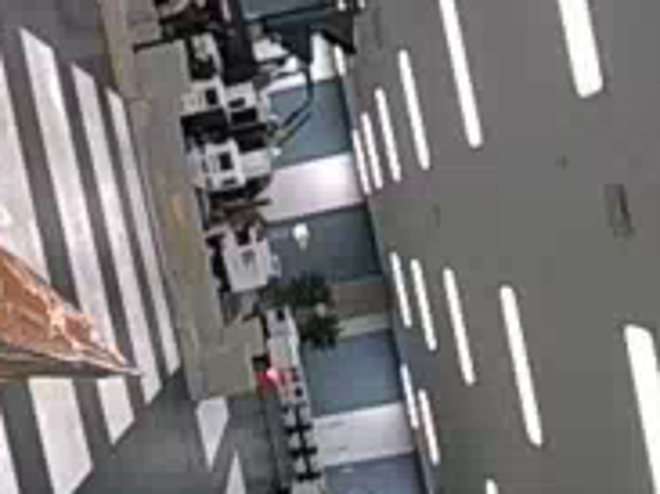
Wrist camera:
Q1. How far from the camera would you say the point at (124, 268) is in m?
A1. 5.04 m

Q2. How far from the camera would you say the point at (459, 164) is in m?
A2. 7.25 m

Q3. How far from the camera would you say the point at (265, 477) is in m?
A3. 10.60 m

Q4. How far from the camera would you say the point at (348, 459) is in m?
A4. 15.50 m

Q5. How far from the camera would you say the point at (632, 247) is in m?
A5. 4.08 m

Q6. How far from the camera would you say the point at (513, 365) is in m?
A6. 6.86 m

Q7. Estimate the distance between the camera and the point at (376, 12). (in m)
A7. 9.83 m

